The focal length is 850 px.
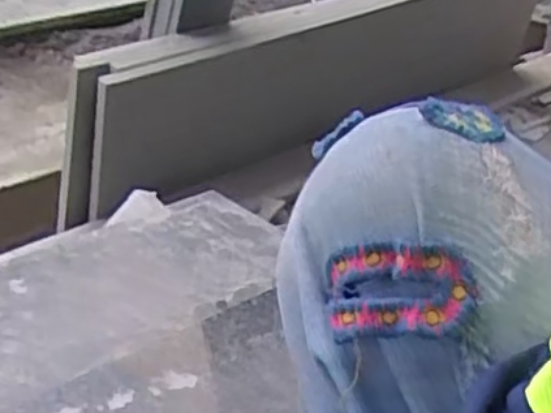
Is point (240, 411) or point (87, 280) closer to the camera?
point (240, 411)

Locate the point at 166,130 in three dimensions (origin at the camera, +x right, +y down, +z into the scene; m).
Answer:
(-0.157, -0.109, 1.239)

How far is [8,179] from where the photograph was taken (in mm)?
1439

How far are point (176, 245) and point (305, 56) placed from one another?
1.841 feet

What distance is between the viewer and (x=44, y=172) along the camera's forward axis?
1.469 m

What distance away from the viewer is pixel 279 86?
1.302 meters

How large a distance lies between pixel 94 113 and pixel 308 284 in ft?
2.748

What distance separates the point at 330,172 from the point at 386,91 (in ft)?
3.956

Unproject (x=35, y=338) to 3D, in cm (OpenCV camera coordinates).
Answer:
(-18.6, 10.2, 67.5)

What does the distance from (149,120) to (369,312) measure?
917mm

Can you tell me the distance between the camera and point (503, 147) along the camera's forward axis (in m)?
0.347

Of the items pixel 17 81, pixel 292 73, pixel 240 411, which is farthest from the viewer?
pixel 17 81

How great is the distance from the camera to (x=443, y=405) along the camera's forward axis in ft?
1.088

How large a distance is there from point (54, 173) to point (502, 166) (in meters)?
1.211

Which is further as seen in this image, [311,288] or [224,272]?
[224,272]

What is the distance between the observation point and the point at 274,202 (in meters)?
1.267

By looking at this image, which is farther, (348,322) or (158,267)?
(158,267)

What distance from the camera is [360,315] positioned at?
319 mm

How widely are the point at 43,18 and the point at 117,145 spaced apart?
0.747 metres

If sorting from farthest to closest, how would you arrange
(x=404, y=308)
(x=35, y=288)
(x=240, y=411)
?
(x=35, y=288) → (x=240, y=411) → (x=404, y=308)

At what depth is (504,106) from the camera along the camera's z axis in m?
1.594

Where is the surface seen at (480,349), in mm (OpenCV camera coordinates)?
(79, 55, 324)

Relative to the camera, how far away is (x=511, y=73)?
69.67 inches
